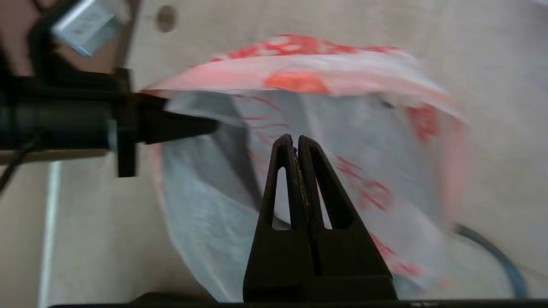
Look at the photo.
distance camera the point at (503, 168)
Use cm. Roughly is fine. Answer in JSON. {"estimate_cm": 41}
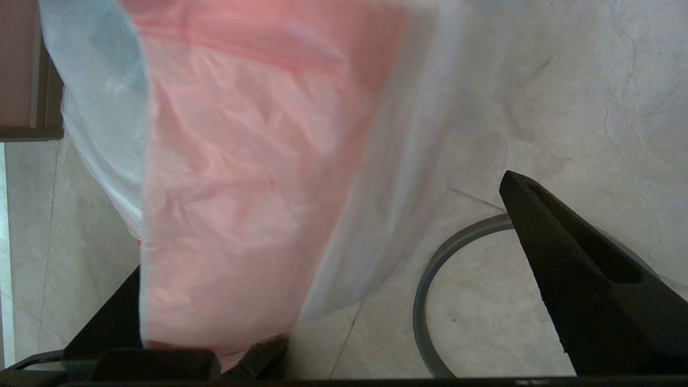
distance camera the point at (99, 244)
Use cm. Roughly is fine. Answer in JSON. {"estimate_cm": 63}
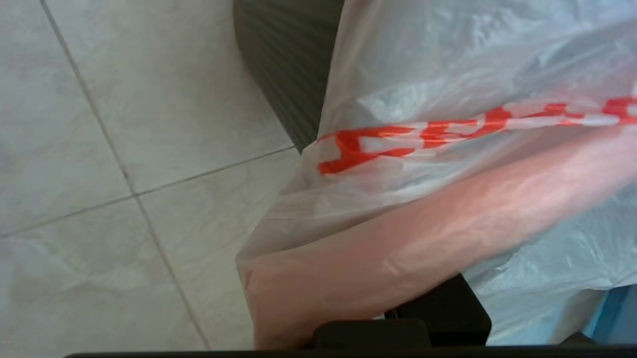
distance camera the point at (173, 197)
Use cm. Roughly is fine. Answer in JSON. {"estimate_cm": 34}
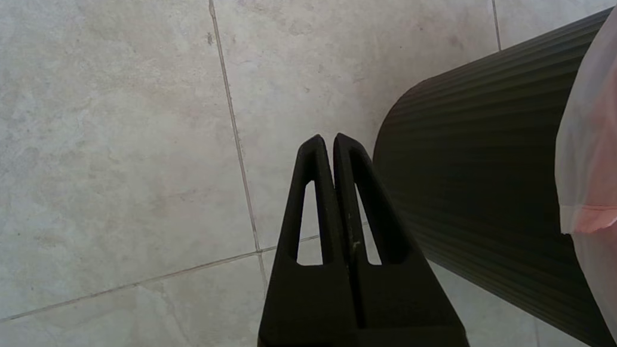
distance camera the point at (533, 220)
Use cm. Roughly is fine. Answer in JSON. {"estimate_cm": 20}
